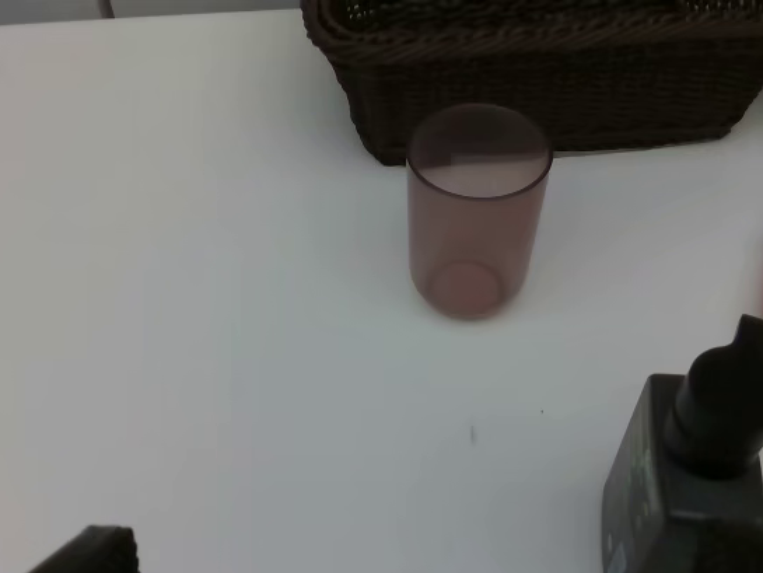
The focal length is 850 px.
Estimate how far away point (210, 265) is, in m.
0.468
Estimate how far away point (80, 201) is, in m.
0.503
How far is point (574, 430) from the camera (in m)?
0.398
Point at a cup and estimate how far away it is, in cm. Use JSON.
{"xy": [478, 209], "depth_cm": 36.9}
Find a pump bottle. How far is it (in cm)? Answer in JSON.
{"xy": [685, 512], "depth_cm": 26.4}
